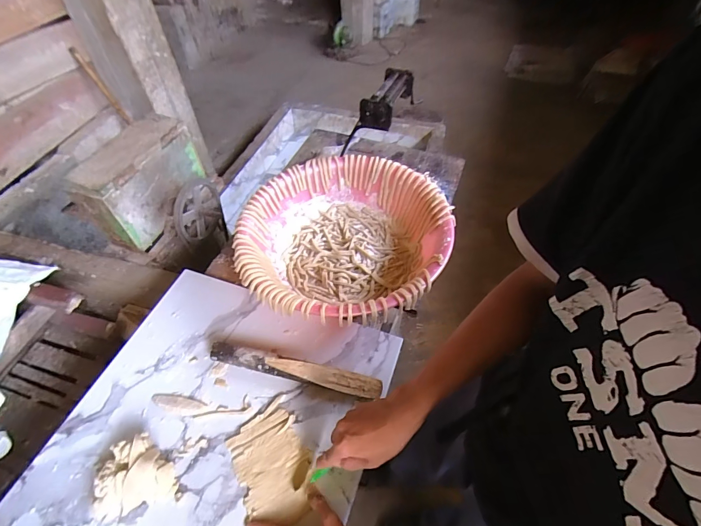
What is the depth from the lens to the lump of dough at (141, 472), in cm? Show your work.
Edges: (93, 492), (174, 464)
Real size across the line of sight ≈ 12.9 cm
Size in pixels = √((174 − 93)² + (492 − 464)²) = 86 px
Focal length ≈ 360 px
Distance = focal length × real size ÷ size in pixels = 360 × 12.9 ÷ 86 = 54.0 cm
